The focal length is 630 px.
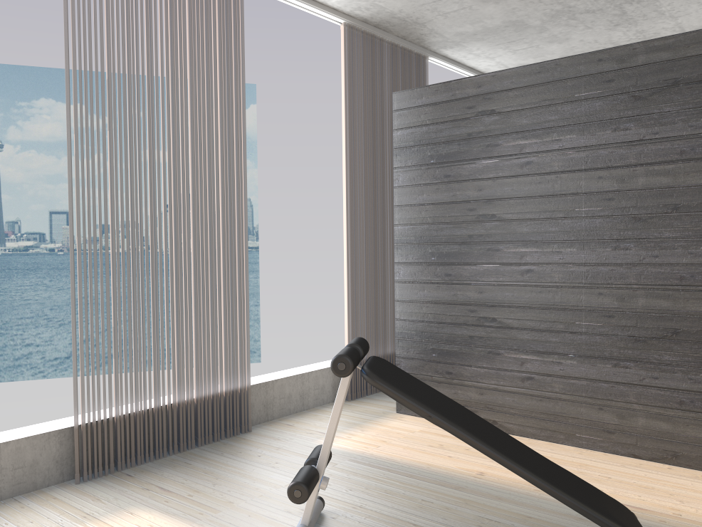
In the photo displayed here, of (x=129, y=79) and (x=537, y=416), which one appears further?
(x=537, y=416)

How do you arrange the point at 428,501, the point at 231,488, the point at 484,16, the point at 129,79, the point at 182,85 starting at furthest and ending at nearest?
the point at 484,16
the point at 182,85
the point at 129,79
the point at 231,488
the point at 428,501

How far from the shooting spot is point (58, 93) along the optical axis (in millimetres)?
30002

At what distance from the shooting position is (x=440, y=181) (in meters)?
3.98

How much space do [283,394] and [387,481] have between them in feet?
4.42

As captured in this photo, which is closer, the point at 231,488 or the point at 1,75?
the point at 231,488

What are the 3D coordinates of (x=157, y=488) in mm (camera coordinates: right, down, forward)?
(-904, 1054, 2954)

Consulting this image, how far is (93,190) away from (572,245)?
2.51 meters

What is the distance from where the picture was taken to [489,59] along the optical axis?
559 cm

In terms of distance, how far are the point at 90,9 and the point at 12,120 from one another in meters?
30.4

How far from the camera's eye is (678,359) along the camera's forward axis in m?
3.13

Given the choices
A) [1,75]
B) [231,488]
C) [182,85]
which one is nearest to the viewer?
[231,488]

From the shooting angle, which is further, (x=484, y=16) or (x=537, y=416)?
(x=484, y=16)

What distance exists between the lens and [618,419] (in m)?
3.32

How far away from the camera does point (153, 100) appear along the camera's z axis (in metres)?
3.34

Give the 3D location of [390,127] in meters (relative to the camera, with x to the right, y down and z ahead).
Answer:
(0.31, -1.07, 4.96)

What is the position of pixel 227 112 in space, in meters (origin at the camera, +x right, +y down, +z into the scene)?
(-0.73, -0.89, 3.74)

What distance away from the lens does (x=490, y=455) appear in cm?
214

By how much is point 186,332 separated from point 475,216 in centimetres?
182

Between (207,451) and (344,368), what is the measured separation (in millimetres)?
1674

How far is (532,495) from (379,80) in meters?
3.23

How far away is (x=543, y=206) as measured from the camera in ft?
11.7

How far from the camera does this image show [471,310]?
386 centimetres
